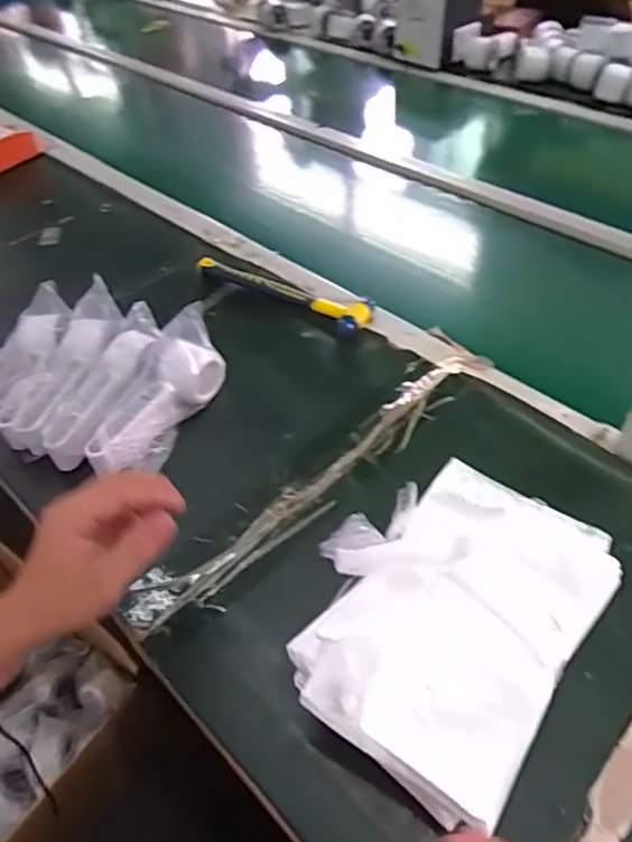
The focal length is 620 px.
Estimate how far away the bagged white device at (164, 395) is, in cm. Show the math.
Edge pixels: (216, 293), (101, 473)
True size: about 21.1 cm
Apparent size = sqrt((216 - 101)^2 + (473 - 293)^2) = 214 px
Depth = focal length * true size / apparent size = 620 * 21.1 / 214 = 61.1 cm
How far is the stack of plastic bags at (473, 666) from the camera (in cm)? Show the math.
Edge pixels: (587, 524), (435, 821)
True size: about 24.2 cm
Apparent size = sqrt((587 - 435)^2 + (821 - 524)^2) = 334 px
Depth = focal length * true size / apparent size = 620 * 24.2 / 334 = 44.9 cm
